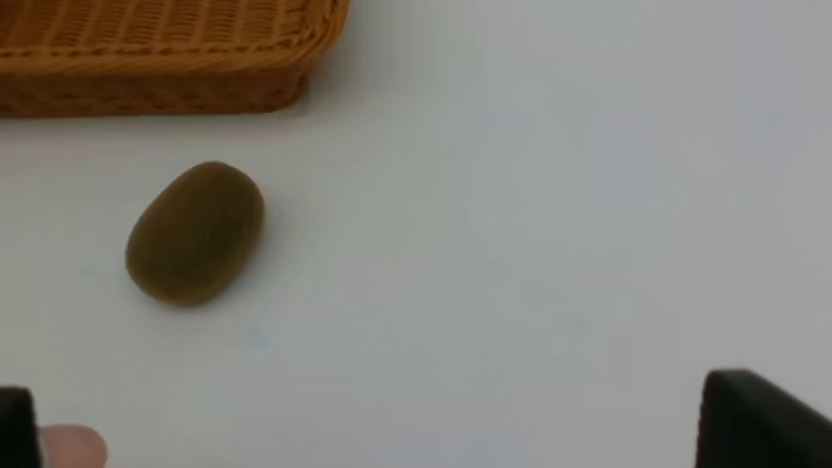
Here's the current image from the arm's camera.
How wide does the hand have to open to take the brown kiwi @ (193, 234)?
80 millimetres
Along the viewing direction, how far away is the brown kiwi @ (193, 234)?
455 millimetres
